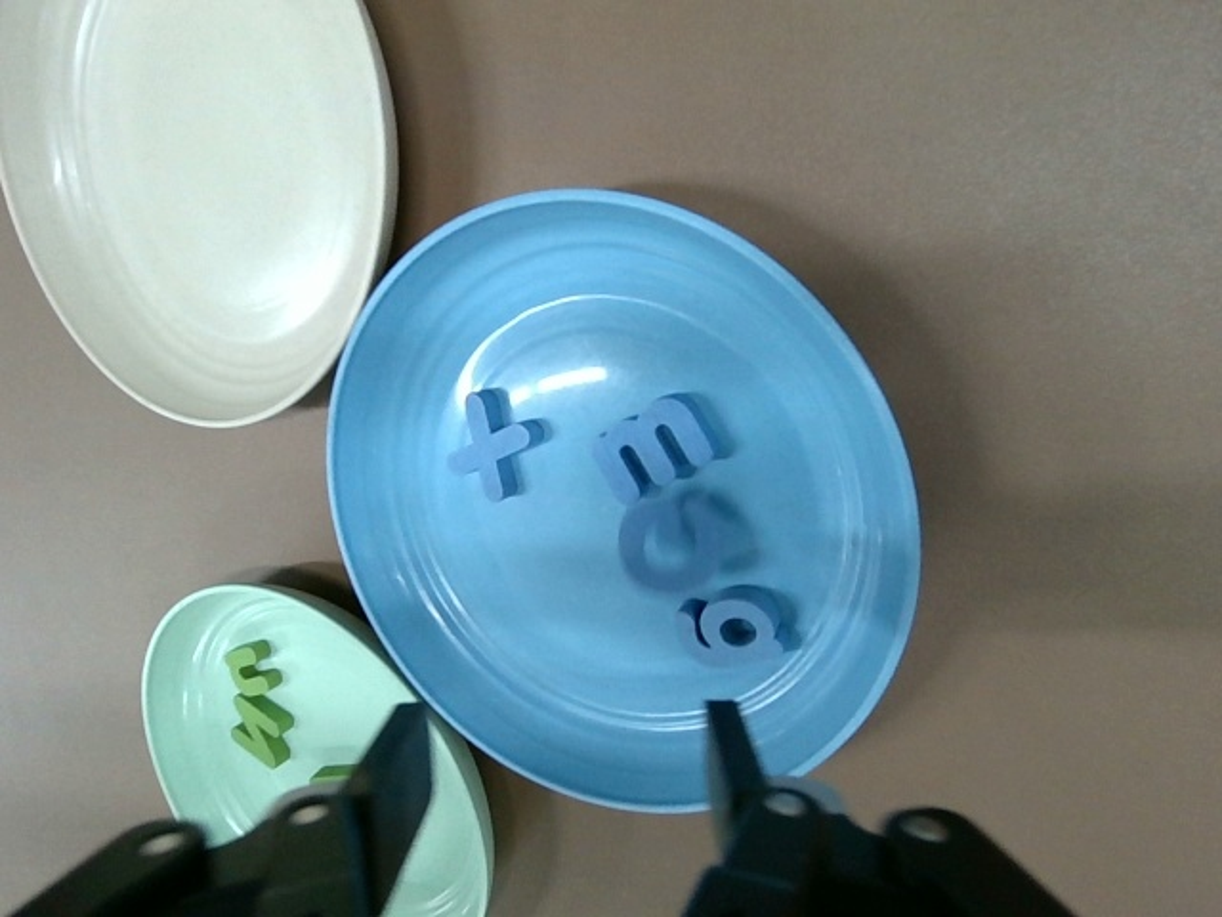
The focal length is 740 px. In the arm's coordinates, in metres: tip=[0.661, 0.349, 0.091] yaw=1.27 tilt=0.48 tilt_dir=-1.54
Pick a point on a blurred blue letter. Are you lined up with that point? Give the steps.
Blurred blue letter: at (673, 543)
Spot straight below the gripper: (689, 589)
Error right in the picture ≈ -0.006 m
Error up in the picture ≈ 0.015 m
Picture right, in the arm's axes = (cos(yaw), sin(yaw)) = (cos(1.27), sin(1.27)) = (0.296, 0.955)
Picture up, in the arm's axes = (-sin(yaw), cos(yaw)) = (-0.955, 0.296)
Move = error right × picture right + error up × picture up = -0.006 × (0.296, 0.955) + 0.015 × (-0.955, 0.296) = (-0.016, -0.001) m
New position = tip + move = (0.661, 0.349) + (-0.016, -0.001) = (0.645, 0.348) m
Length of the move = √((-0.016)² + (-0.001)²) = 0.016 m
Lined up (within 0.02 m)? 0.016 < 0.02, so yes
